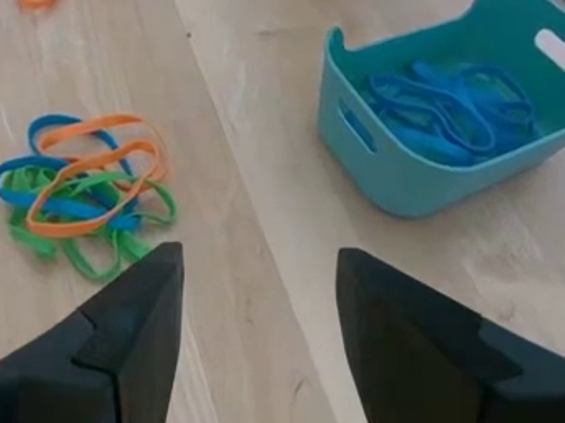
How far forward, along the gripper's axis, is the teal basket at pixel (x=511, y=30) from the tips of the jaws?
Answer:
239 millimetres
The teal basket, left or right of the fingertips, and how much?
Answer:
170 millimetres to the right
